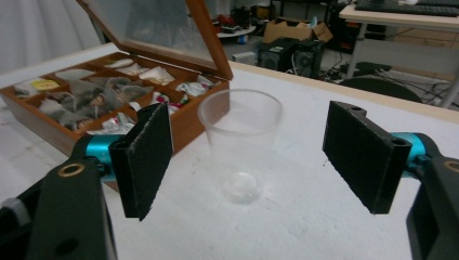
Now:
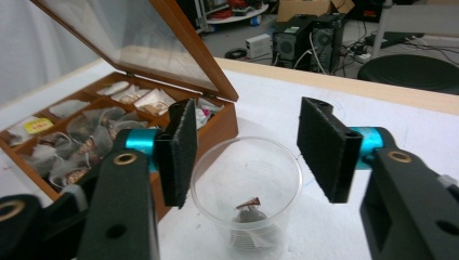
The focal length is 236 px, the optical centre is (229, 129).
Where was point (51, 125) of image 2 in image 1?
[58, 85]
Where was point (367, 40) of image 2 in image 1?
[342, 68]
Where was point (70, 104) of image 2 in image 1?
[76, 72]
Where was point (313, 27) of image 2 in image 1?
[295, 49]
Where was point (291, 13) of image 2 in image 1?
[276, 36]
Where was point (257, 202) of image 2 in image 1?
hidden
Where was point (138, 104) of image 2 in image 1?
[142, 76]
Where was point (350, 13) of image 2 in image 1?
[328, 43]
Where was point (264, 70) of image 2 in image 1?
[252, 69]
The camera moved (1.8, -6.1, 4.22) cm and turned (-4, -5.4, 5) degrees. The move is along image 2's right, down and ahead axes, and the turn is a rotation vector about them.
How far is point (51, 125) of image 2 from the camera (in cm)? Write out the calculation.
In image 1: (58, 85)
Lens distortion: small
Without the rotation = (58, 85) rotated by (4, 5.4, -5) degrees = (84, 84)
Parallax in y = 84 - 125 = -41 px
Pixels from centre = 84 - 129 = -45 px
Depth = (focal length × move down - pixels from centre × move ahead) / parallax = (236 × (-6.1) - (-45) × 4.22) / (-41) = (-1439.6 - (-189.9)) / (-41) = -1249.7 / (-41) = 30.5 cm
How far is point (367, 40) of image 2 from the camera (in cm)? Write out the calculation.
In image 1: (342, 68)
Lens distortion: small
Without the rotation = (342, 68) rotated by (4, 5.4, -5) degrees = (367, 35)
Parallax in y = 35 - 40 = -5 px, too small to triangulate
Estimated depth ≈ 192.7 cm
